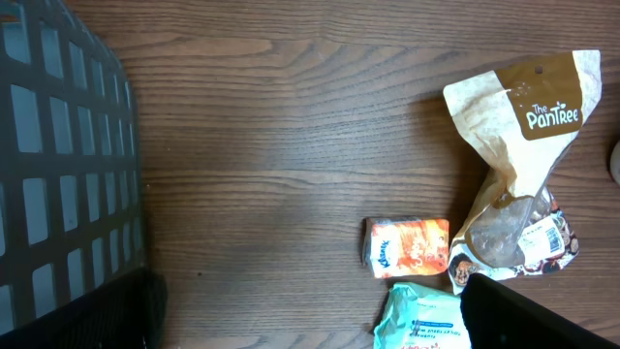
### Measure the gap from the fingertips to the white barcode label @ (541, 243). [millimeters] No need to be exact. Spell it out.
three hundred eight millimetres

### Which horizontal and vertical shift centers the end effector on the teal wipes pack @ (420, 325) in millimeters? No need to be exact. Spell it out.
one hundred four millimetres to the right / one hundred eighty-four millimetres down

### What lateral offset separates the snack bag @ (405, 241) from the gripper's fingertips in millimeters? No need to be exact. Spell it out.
eighty-seven millimetres to the right

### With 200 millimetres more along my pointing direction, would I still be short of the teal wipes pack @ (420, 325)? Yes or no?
no

